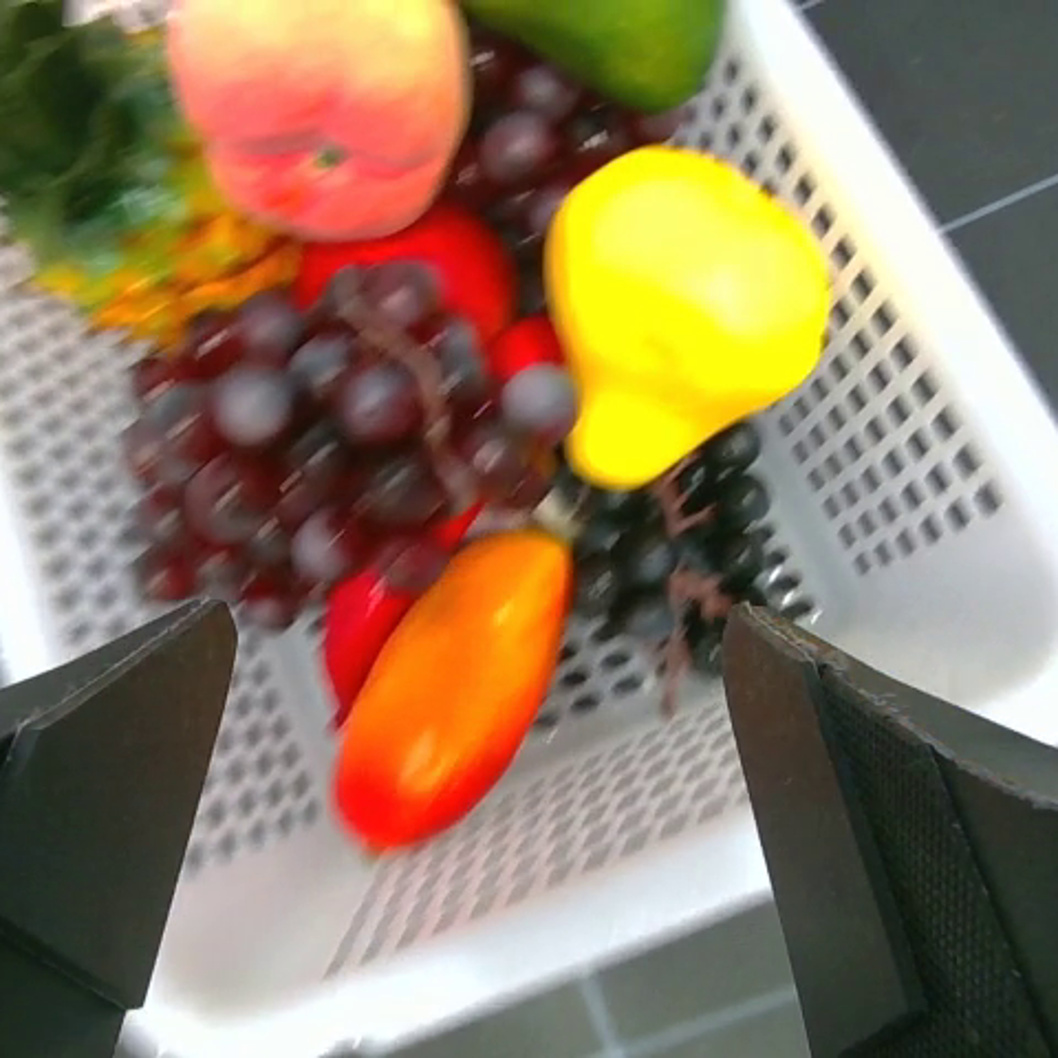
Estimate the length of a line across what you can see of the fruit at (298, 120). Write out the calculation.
Actual span ≈ 6.9 cm
Opposite edges: (190, 120), (466, 120)
Span in pixels = 466 − 190 = 276 px
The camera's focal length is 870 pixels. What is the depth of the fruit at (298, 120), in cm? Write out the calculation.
Depth = focal length × actual span / span in pixels = 870 × 6.9 / 276 = 21.8 cm
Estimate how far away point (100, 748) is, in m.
0.10
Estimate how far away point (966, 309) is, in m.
0.20
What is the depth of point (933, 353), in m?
0.20
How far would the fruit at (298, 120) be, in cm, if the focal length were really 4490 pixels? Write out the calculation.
Depth = focal length × actual span / span in pixels = 4490 × 6.9 / 276 = 112.2 cm
